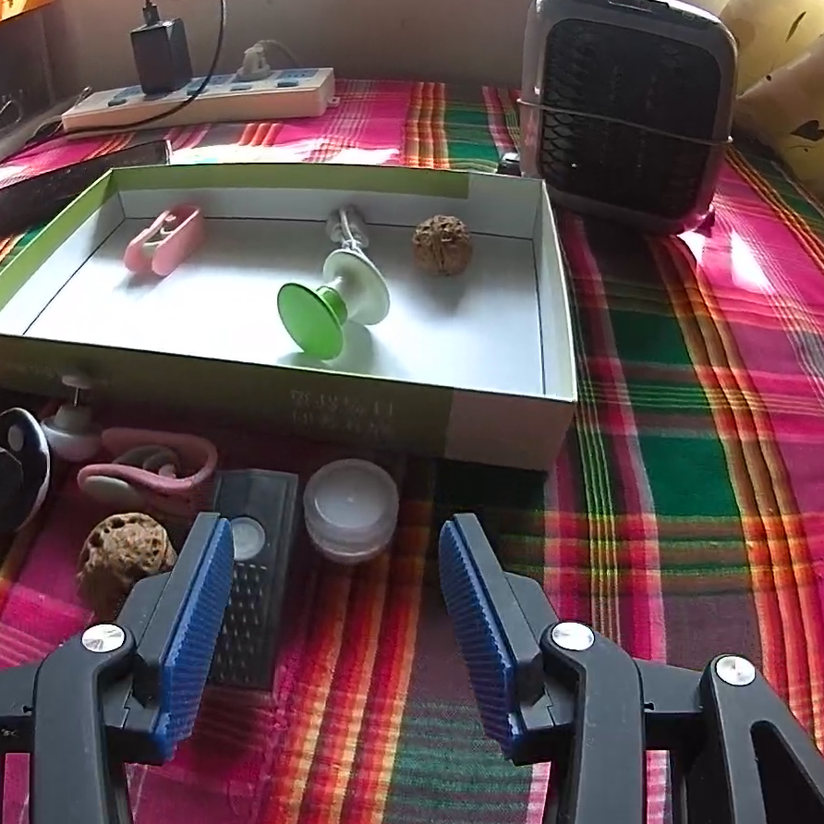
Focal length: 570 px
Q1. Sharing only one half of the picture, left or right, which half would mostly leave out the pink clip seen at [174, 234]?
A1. Right

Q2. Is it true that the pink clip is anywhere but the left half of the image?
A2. No

